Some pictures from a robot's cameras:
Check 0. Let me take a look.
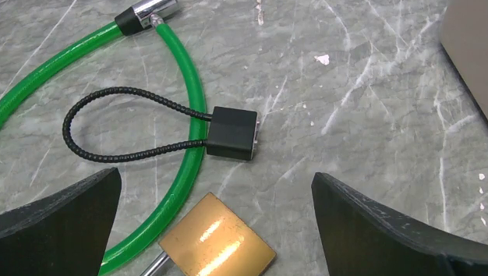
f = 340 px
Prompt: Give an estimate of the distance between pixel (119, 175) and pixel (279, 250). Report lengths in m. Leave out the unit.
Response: 0.111

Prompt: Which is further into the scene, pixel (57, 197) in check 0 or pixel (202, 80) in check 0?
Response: pixel (202, 80) in check 0

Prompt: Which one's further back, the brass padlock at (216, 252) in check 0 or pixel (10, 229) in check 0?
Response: brass padlock at (216, 252) in check 0

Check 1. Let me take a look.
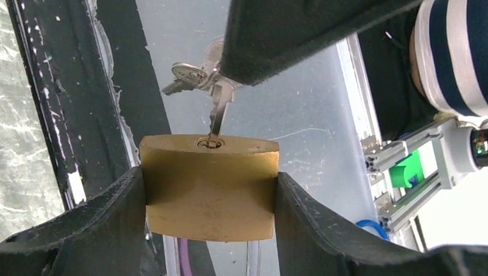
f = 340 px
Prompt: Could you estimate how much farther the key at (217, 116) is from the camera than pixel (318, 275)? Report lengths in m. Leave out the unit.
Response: 0.061

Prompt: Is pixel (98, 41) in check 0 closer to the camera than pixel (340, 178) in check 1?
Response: Yes

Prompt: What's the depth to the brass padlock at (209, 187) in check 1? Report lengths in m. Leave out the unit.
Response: 0.133

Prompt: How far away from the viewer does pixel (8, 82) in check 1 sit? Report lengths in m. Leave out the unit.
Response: 0.288

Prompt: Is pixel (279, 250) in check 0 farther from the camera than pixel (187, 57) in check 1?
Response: No

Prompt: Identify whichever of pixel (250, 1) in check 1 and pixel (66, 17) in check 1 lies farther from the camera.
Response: pixel (66, 17) in check 1

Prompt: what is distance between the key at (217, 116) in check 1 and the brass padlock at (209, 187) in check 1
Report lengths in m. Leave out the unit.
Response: 0.028

